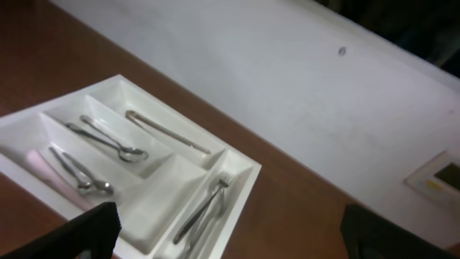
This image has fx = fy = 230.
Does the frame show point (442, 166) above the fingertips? Yes
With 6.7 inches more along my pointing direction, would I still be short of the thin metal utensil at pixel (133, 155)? Yes
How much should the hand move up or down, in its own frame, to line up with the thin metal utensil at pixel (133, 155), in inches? Down by 7.1 inches
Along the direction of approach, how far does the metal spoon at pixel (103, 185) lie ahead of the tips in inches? 10.5 inches
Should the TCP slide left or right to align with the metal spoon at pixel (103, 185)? Left
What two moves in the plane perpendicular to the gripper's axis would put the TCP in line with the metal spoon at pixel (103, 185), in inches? Left by 9.0 inches, then down by 7.8 inches
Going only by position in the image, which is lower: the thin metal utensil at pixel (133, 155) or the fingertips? The fingertips
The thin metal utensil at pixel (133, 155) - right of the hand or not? No
